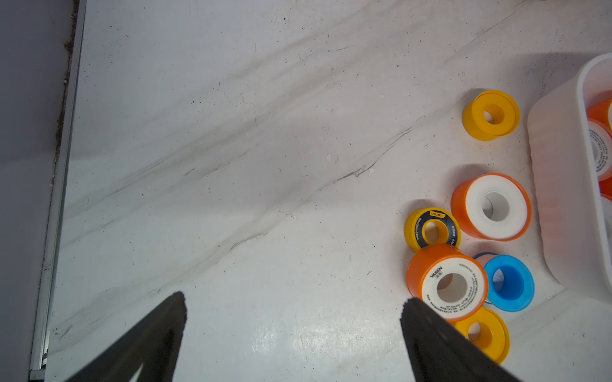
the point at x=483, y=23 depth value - 29.9 cm.
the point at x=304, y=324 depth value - 24.8 cm.
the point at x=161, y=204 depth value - 27.4 cm.
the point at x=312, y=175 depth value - 27.4 cm.
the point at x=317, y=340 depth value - 24.5 cm.
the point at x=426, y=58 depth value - 29.3 cm.
